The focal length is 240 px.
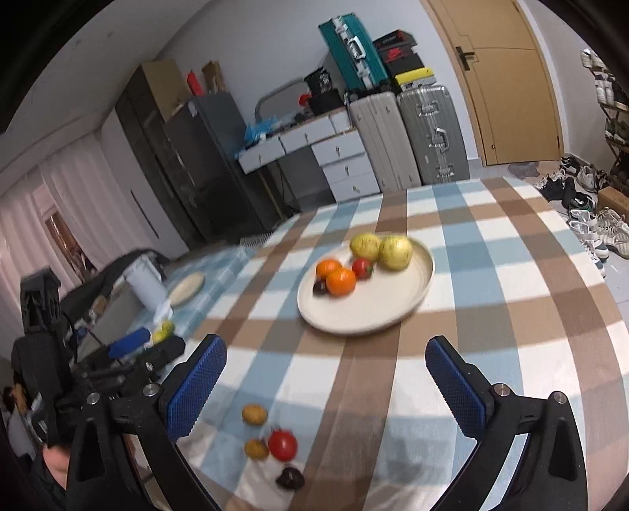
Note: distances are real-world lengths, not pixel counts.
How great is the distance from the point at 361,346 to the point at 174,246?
328.0 centimetres

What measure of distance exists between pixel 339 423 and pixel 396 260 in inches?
8.60

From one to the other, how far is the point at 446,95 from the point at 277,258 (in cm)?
139.5

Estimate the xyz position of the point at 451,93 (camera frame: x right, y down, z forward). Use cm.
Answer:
(106.3, -132.7, 137.7)

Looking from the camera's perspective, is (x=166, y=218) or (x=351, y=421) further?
(x=166, y=218)

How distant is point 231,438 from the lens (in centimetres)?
21.0

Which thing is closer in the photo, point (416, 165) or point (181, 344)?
point (181, 344)

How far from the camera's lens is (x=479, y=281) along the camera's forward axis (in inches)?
9.97

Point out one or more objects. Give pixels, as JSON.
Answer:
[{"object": "dark fruit", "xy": [290, 479]}]

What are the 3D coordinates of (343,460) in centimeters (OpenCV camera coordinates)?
(2.3, 18.0, 15.4)

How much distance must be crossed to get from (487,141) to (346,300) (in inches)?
82.56

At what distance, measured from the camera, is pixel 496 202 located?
14.59 inches

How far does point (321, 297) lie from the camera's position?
1.175 feet

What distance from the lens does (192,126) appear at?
1.683m

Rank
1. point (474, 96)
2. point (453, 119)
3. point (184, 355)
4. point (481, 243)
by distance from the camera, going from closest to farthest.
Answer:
point (481, 243)
point (184, 355)
point (453, 119)
point (474, 96)

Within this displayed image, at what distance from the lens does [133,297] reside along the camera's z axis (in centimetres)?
102.9

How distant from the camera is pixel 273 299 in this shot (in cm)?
41.8

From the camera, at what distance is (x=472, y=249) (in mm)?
306
